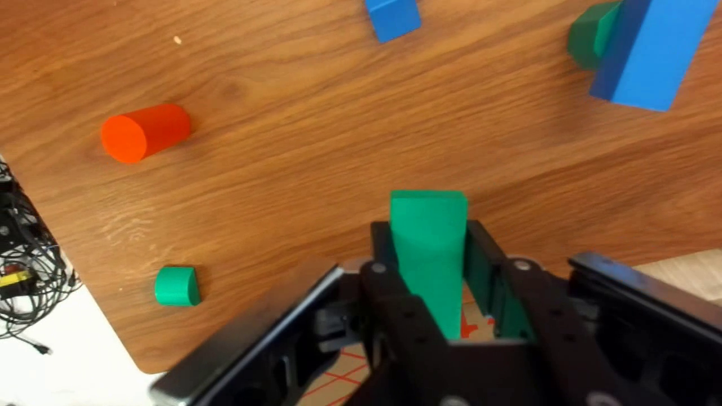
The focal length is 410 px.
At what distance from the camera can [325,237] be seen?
33.2cm

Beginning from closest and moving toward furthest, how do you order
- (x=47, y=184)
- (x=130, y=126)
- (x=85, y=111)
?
(x=130, y=126) → (x=85, y=111) → (x=47, y=184)

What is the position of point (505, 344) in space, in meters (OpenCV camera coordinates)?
(0.034, 0.033, 0.097)

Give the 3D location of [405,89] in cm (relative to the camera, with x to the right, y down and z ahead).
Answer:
(3.0, -7.9, 28.6)

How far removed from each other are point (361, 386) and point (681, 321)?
0.079 metres

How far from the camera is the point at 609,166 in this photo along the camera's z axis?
289 millimetres

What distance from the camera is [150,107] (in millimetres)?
281

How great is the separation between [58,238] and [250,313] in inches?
13.66

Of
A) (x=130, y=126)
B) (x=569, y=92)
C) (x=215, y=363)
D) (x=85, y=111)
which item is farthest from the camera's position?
(x=85, y=111)

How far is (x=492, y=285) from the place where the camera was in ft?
0.448

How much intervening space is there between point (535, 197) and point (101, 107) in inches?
13.02

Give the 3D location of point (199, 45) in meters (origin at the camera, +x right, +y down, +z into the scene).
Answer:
(-0.114, -0.112, 0.290)

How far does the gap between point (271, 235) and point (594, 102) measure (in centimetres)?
25.4

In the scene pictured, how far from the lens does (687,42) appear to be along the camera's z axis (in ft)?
0.629

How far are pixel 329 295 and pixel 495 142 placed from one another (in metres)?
0.215

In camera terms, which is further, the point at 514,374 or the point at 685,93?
the point at 685,93

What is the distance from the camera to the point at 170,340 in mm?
385

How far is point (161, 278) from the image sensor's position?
347mm

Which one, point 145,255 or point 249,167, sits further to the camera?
point 145,255

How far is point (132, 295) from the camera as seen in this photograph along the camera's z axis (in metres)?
0.374

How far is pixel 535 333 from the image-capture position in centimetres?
9.2

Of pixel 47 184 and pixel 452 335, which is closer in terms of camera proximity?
pixel 452 335

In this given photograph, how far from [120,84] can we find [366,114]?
7.20 inches
